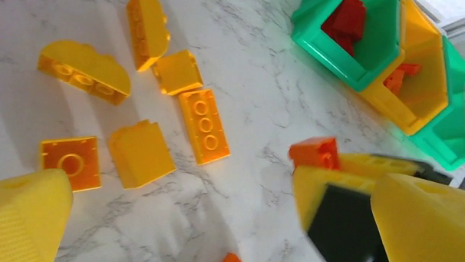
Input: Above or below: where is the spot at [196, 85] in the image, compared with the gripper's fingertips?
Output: Above.
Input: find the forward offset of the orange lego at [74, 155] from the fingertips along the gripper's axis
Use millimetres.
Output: 67 mm.
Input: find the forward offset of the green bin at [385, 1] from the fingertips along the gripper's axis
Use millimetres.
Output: 381 mm.
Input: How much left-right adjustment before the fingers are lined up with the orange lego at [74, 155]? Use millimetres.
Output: 88 mm left.
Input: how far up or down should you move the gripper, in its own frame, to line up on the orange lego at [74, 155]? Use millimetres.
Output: 47 mm down.
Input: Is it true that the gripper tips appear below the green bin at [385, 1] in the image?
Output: Yes.
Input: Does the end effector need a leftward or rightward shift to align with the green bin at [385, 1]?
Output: Right.
